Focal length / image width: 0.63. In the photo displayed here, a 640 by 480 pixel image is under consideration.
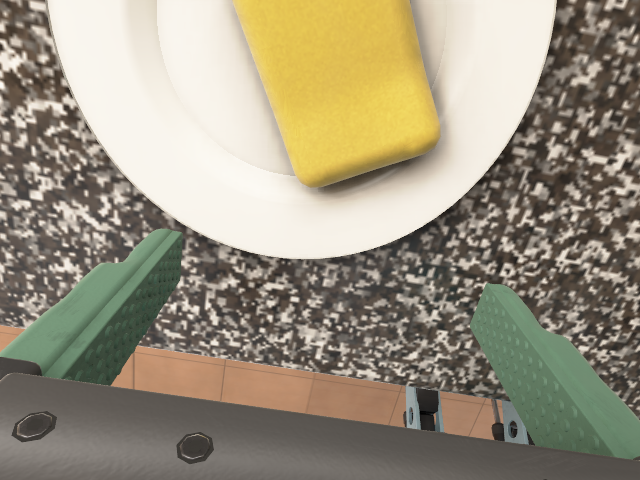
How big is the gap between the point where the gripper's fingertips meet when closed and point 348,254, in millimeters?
111

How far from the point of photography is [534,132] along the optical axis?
250mm

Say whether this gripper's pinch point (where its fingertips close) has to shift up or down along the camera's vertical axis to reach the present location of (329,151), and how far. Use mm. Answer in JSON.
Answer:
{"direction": "up", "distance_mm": 63}

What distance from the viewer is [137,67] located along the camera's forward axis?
0.224 m

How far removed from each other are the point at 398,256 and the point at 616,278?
0.156m

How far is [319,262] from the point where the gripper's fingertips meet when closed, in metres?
0.134

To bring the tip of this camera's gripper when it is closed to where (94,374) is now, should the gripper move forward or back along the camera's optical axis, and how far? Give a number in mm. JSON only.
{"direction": "back", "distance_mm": 60}

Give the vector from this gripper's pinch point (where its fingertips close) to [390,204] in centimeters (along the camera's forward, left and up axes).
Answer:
(10.0, -3.9, 3.7)

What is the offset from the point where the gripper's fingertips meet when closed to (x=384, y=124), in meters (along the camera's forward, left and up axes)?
(0.064, -0.029, 0.076)

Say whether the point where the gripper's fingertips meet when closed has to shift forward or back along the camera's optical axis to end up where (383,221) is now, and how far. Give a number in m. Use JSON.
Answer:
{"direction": "forward", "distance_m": 0.104}

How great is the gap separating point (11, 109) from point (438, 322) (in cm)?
31.3

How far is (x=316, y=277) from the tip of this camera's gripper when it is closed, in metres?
0.140

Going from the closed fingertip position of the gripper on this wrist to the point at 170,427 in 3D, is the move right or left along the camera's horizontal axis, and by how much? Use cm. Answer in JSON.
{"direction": "left", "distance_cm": 2.5}

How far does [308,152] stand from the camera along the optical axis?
8.77 inches

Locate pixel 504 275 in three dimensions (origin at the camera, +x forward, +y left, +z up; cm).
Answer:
(28.9, -13.0, -2.5)

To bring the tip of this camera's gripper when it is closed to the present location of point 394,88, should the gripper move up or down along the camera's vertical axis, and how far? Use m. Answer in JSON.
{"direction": "up", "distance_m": 0.093}

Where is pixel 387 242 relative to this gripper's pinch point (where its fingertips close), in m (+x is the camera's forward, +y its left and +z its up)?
(0.107, -0.038, 0.014)

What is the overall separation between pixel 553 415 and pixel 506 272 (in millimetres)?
200

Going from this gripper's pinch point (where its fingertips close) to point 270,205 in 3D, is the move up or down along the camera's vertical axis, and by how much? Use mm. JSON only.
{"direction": "up", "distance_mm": 37}

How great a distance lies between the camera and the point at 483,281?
0.956ft
